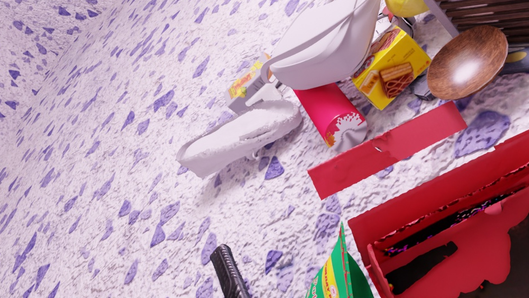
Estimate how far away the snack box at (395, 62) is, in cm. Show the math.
Edge pixels: (360, 92), (415, 41)
Real size across the view ≈ 11.2 cm
Size in the image = sqrt((415 - 360)^2 + (92 - 41)^2) = 75 px
Focal length ≈ 510 px
Depth = focal length * real size / size in the image = 510 * 11.2 / 75 = 76.2 cm
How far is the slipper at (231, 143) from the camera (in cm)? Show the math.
Edge pixels: (186, 168), (297, 106)
Real size across the view ≈ 22.9 cm
Size in the image = sqrt((297 - 186)^2 + (168 - 106)^2) = 127 px
Depth = focal length * real size / size in the image = 510 * 22.9 / 127 = 92.0 cm
